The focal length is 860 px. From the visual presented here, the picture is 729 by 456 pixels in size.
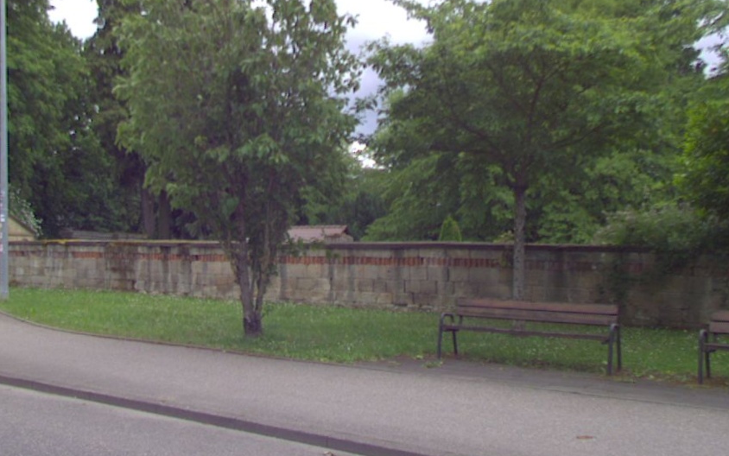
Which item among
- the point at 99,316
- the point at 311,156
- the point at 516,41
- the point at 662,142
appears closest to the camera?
the point at 516,41

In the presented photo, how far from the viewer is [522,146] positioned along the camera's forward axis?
15.1 meters

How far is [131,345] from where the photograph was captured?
39.9ft

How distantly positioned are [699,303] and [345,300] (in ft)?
21.2

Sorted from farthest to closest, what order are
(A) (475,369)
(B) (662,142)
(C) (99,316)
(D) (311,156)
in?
1. (C) (99,316)
2. (B) (662,142)
3. (D) (311,156)
4. (A) (475,369)

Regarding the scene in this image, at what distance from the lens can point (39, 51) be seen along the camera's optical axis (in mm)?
29655

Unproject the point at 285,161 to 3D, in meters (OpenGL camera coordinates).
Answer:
(-1.06, 0.84, -11.38)

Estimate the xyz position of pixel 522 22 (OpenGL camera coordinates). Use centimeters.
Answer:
(212, 276, -1237)

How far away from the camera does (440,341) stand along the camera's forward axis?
13.1 metres

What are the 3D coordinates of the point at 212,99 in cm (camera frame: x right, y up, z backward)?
(-211, 172, -1173)

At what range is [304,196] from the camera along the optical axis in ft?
43.8

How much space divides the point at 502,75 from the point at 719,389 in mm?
5566

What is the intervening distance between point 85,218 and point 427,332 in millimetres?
49049

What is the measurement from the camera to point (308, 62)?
1241cm

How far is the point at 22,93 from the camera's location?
28.3m

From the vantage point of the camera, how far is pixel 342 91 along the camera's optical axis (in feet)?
45.2

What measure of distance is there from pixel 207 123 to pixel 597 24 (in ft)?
18.1

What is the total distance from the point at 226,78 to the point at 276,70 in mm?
2069

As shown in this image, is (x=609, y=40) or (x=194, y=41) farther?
(x=609, y=40)

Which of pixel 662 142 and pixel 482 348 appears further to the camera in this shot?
pixel 662 142

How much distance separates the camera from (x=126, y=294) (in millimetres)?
20940

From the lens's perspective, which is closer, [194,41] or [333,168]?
[194,41]

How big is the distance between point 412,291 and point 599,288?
351cm
